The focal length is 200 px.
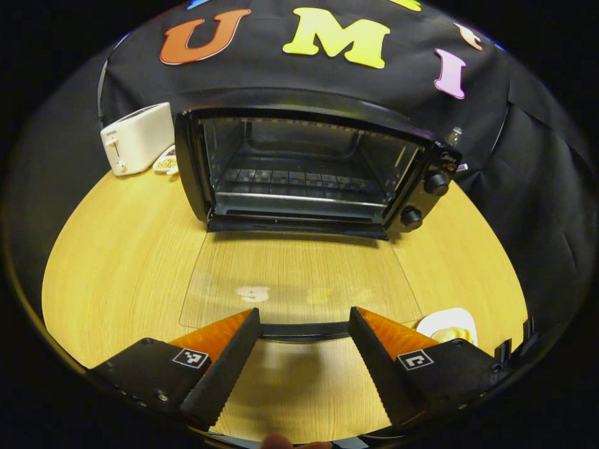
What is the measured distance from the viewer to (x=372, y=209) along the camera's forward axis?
0.262 meters

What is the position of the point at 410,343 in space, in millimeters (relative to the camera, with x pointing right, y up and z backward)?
(60, -74, -77)

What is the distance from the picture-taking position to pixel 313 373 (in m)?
0.146

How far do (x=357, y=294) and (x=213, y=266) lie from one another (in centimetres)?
17.9

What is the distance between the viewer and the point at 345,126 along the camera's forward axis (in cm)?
16.2

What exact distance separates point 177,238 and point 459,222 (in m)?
0.544

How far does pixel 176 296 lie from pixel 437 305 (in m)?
0.340

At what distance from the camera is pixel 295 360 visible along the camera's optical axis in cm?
15.6

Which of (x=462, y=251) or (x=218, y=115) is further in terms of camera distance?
(x=462, y=251)

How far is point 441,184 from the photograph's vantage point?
0.614 feet

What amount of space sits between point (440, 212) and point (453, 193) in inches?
6.38

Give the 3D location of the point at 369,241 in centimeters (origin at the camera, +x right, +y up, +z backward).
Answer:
(10.3, -2.7, -27.9)

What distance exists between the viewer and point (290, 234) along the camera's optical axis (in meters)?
0.272

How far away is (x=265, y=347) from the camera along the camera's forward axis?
0.162 m

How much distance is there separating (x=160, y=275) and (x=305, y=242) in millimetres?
202

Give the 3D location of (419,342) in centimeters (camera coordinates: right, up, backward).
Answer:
(6.5, -7.4, -7.6)

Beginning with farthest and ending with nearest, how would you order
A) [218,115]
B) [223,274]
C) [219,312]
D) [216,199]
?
[216,199] > [223,274] > [219,312] > [218,115]

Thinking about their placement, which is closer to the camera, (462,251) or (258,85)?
(462,251)

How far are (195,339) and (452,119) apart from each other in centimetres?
94.2

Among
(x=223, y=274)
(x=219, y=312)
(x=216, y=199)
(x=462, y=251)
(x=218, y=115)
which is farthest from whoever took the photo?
(x=462, y=251)

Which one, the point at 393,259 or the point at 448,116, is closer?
the point at 393,259

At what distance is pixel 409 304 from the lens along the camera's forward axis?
0.210 m

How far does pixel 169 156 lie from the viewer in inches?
14.60
